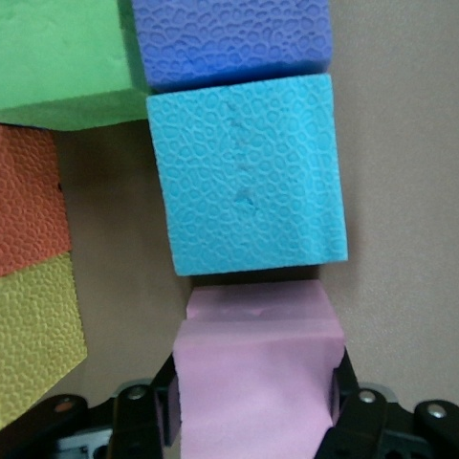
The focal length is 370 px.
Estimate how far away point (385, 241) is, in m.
0.178
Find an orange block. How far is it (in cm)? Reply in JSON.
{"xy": [14, 201], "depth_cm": 15.3}
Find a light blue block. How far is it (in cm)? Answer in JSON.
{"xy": [253, 177], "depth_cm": 11.9}
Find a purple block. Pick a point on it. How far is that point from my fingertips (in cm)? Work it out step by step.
Where the fingertips would meet: pixel (261, 373), depth ≈ 16.4 cm
Purple block: pixel (229, 38), depth ≈ 11.1 cm
Forward = object depth - fingertip depth = 11.1 - 16.4 = -5.3 cm
Right of the fingertips ≈ -0.6 cm
Down from the fingertips ≈ -12.1 cm
Total distance = √(forward² + right² + down²) = √((-5.3)² + (-0.6)² + (-12.1)²) = 13.2 cm
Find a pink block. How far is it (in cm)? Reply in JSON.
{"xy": [255, 378], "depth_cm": 13.0}
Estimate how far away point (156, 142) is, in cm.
12.0
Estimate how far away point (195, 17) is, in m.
0.111
